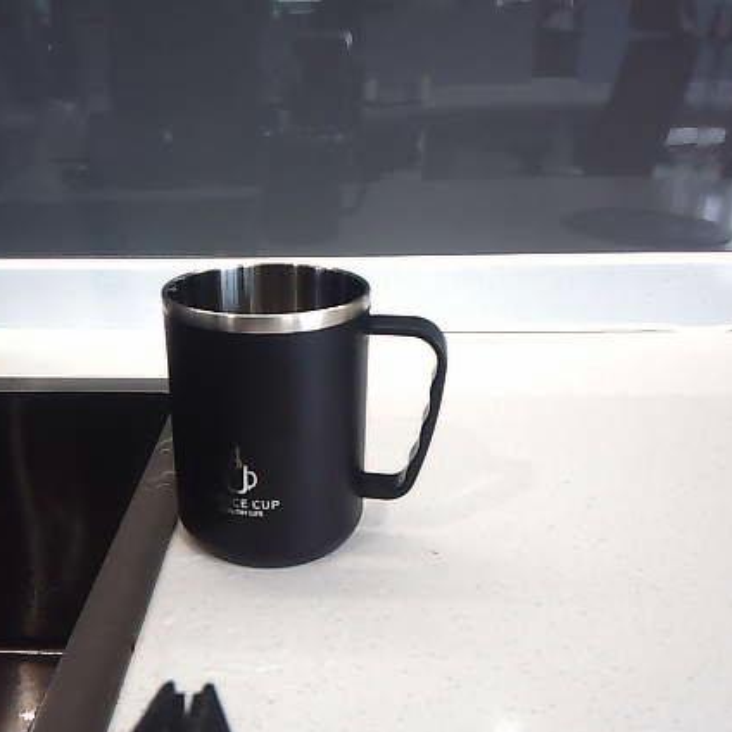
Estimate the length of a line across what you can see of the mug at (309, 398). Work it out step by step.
Physical size: about 12.2 cm
Opposite edges: (300, 265), (321, 554)
Size in pixels = sqrt((321 - 300)^2 + (554 - 265)^2) = 290 px
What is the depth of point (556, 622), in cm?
29.0
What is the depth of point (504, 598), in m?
0.30
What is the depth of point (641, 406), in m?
0.47
